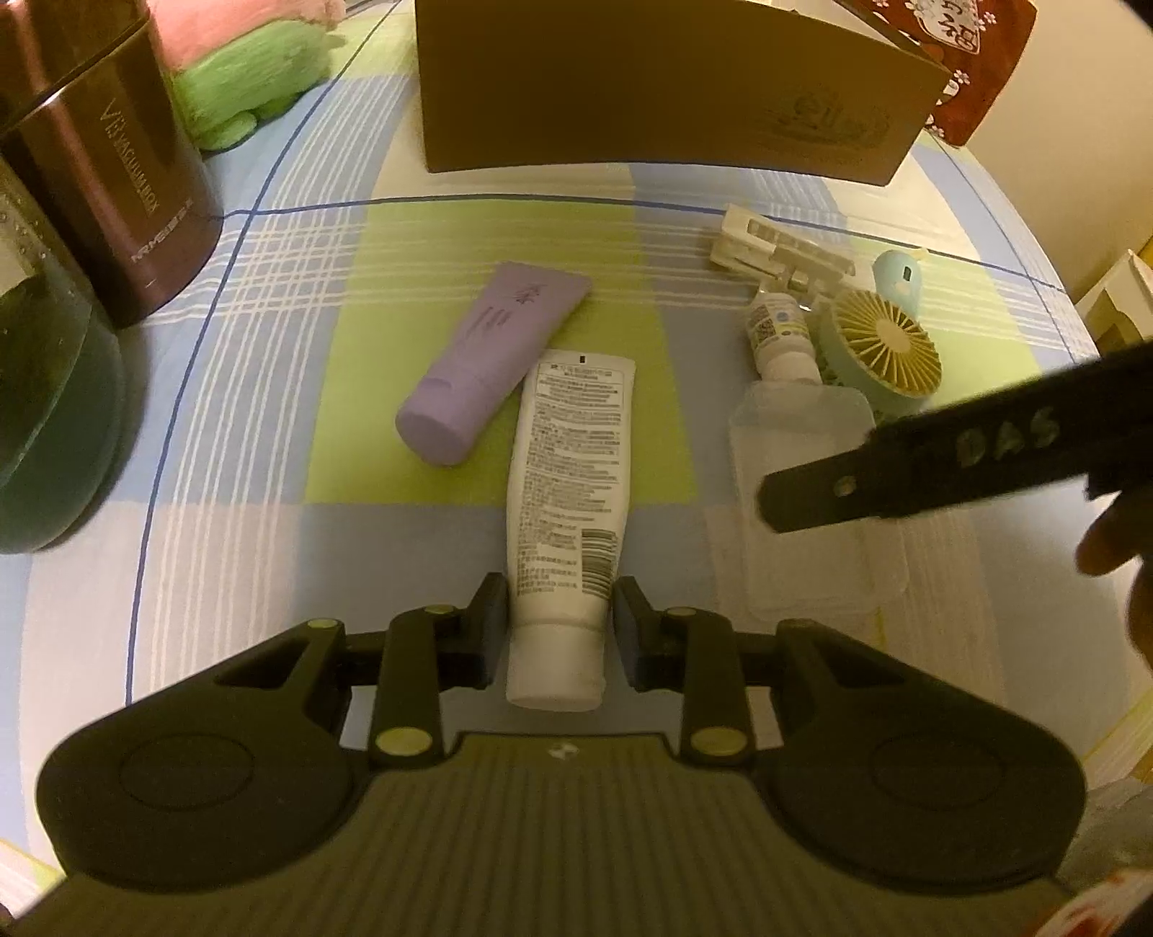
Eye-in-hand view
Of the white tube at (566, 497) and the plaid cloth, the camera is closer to the white tube.
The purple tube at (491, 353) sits 0.195 metres from the camera.
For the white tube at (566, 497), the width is 0.036 metres.
